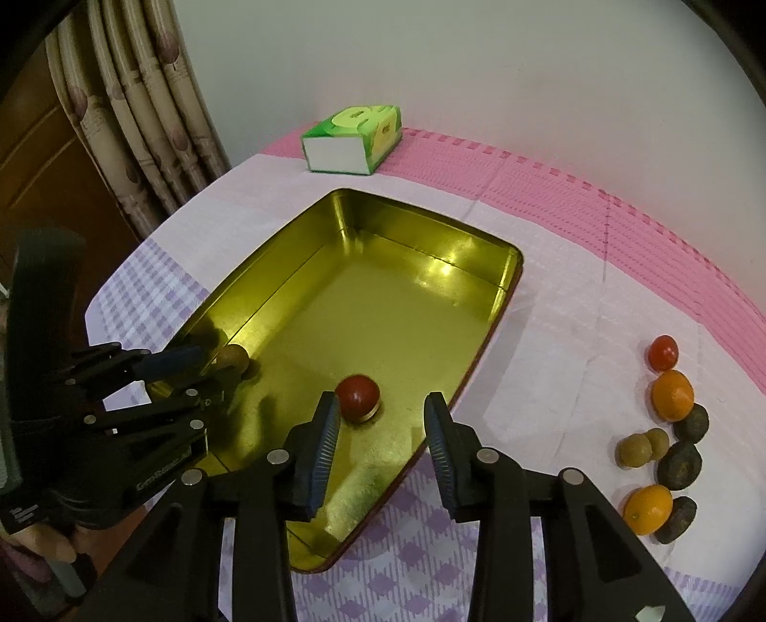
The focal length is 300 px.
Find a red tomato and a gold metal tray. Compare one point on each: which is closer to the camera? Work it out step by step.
Red tomato: at (358, 397), depth ≈ 16.8 cm
Gold metal tray: at (431, 249), depth ≈ 24.2 cm
Compare the depths: 16.8 < 24.2
Closer to the camera: red tomato
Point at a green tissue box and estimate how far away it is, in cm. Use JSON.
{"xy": [354, 138], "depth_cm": 30.4}
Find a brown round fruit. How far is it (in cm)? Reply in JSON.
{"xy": [233, 358], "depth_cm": 19.5}
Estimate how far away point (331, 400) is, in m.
0.108
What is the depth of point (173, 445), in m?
0.094
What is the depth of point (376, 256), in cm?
25.7
